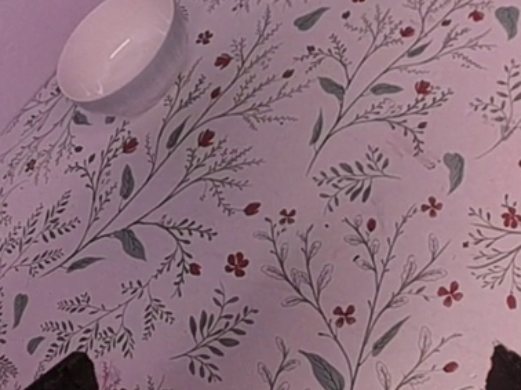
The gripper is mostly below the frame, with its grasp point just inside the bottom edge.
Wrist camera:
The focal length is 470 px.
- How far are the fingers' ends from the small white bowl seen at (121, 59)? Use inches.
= 14.2
